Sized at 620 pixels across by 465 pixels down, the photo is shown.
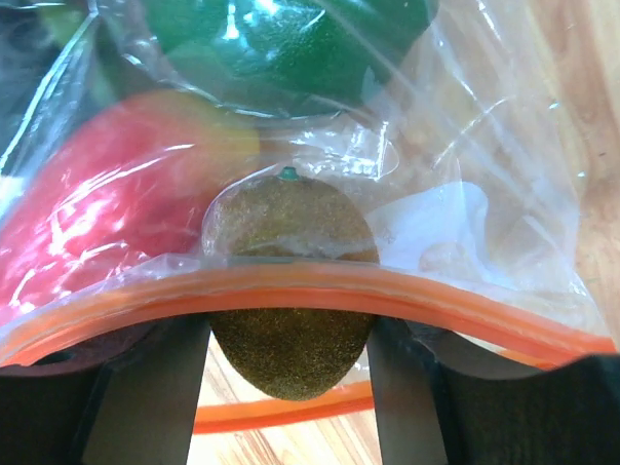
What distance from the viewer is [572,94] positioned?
147 mm

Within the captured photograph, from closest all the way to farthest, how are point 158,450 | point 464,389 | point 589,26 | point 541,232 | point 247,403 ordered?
point 464,389, point 158,450, point 589,26, point 541,232, point 247,403

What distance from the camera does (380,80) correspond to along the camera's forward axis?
15.0cm

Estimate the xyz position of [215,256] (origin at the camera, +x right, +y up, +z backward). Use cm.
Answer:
(-2.6, -0.7, -11.0)

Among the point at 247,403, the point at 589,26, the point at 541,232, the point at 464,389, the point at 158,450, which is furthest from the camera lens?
the point at 247,403

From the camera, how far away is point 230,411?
0.22m

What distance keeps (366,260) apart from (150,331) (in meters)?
0.06

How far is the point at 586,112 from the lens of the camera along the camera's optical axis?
148 millimetres

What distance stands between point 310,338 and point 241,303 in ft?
0.07

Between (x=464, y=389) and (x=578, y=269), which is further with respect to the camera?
(x=578, y=269)

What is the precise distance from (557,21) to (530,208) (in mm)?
69

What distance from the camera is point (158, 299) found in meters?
0.10

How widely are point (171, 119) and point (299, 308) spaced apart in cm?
9.7

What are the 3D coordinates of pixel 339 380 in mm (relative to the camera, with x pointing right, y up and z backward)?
(9, -45, -121)

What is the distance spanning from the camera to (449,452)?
0.06 meters

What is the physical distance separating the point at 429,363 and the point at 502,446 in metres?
0.02

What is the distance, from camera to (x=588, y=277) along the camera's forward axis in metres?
0.17

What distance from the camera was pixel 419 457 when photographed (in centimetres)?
7.6

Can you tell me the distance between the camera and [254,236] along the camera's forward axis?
0.11m

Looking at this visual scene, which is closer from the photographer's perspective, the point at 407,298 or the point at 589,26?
the point at 407,298

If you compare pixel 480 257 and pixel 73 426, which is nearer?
pixel 73 426

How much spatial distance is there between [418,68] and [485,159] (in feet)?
0.15

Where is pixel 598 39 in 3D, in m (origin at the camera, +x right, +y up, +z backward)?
(0.101, 0.068, -0.140)
